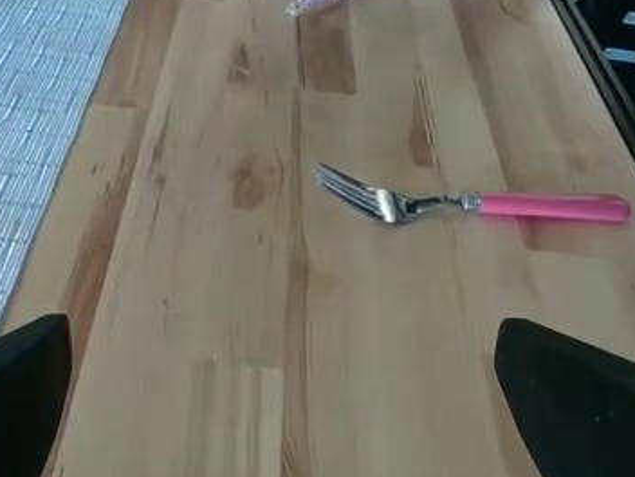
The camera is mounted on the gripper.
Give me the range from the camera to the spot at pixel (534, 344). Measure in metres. Roughly 0.100 m.
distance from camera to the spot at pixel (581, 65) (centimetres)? Roughly 48.9 cm.
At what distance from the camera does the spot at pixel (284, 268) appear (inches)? Roughly 11.8 in.
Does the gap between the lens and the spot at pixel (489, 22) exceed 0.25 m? Yes.
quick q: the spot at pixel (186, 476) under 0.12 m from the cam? No.
